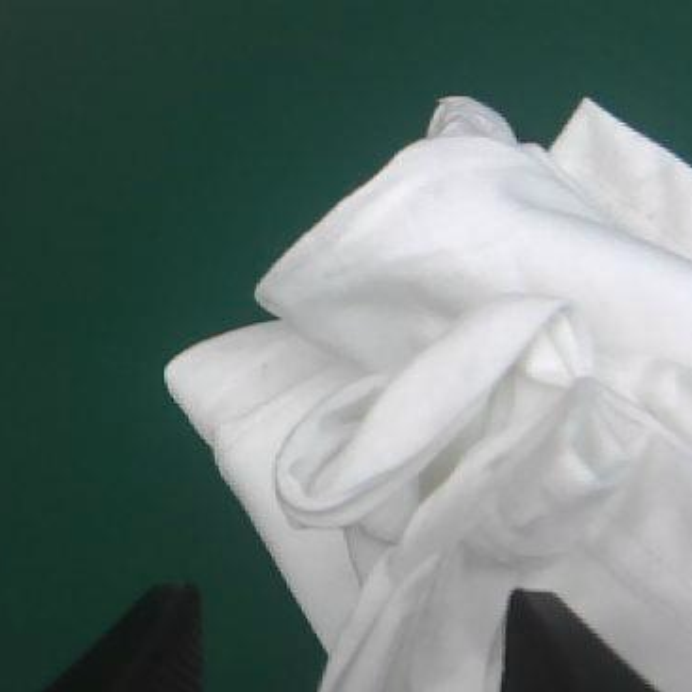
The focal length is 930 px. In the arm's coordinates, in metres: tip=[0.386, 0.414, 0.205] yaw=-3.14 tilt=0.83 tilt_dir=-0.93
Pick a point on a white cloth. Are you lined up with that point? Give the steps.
White cloth: pixel (555, 368)
Going straight down, the gripper lands at: (615, 666)
Offset right in the picture ~ 0.001 m
Offset up in the picture ~ 0.063 m
Picture right, in the arm's axes = (cos(yaw), sin(yaw)) = (cos(-3.14), sin(-3.14)) = (-1.000, -0.002)
Picture up, in the arm's axes = (-sin(yaw), cos(yaw)) = (0.002, -1.000)
Move = offset right * picture right + offset up * picture up = 0.001 * (-1.000, -0.002) + 0.063 * (0.002, -1.000) = (-0.001, -0.063) m
Goal = tip + move = (0.386, 0.414) + (-0.001, -0.063) = (0.385, 0.351) m
Length of the move = sqrt((-0.001)**2 + (-0.063)**2) = 0.063 m
Lined up (within 0.02 m)? 0.063 >= 0.02, so no
